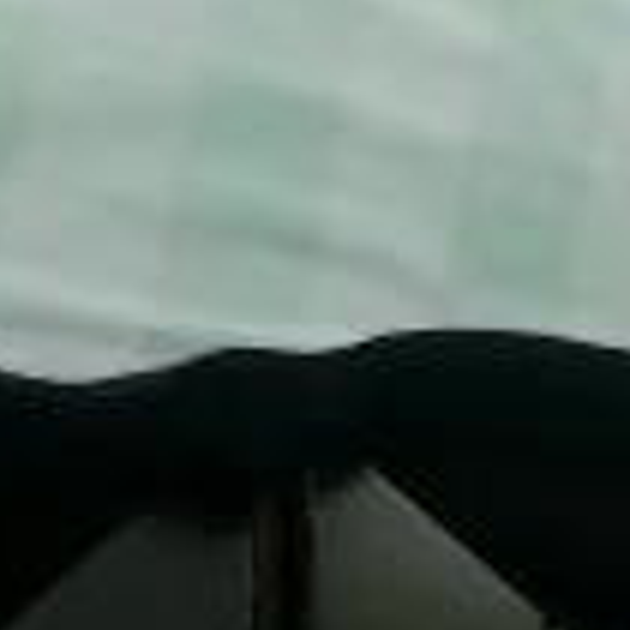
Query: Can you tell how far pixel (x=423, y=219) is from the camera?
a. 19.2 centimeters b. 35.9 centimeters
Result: b
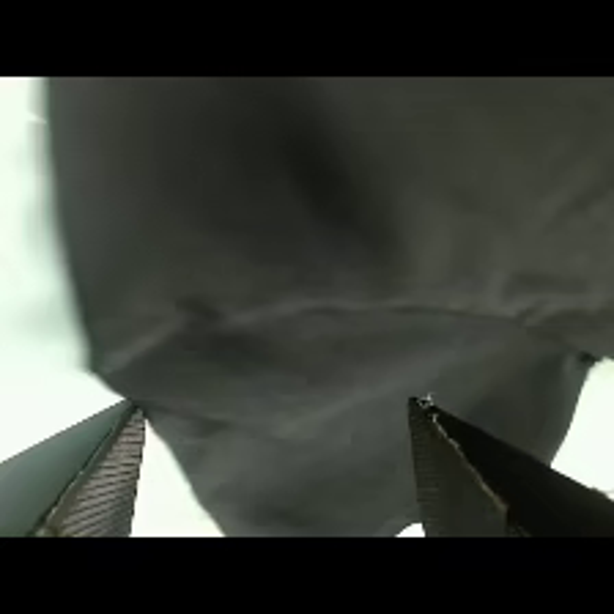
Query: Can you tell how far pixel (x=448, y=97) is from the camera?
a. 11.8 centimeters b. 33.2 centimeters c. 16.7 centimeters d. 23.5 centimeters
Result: c
